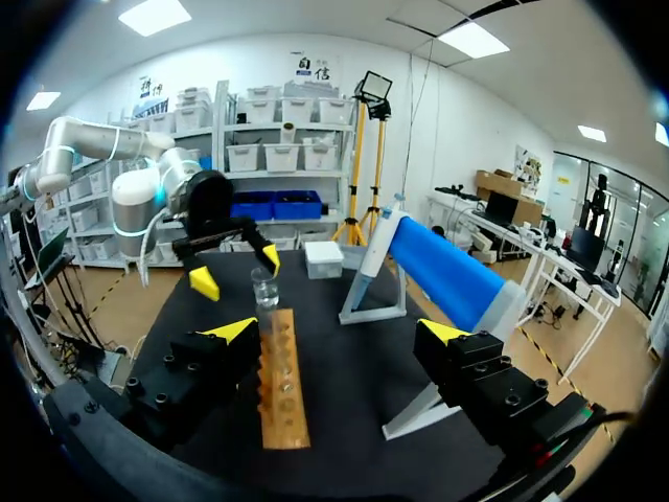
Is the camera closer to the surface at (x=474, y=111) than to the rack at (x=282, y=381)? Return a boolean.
False
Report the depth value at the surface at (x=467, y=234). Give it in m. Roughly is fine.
2.62 meters
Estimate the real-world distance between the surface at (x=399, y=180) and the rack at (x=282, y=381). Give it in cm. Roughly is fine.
261 centimeters
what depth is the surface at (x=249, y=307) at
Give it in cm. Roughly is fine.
50 centimeters
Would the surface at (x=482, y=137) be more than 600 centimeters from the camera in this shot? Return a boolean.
False
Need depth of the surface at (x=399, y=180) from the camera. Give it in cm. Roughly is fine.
253 centimeters
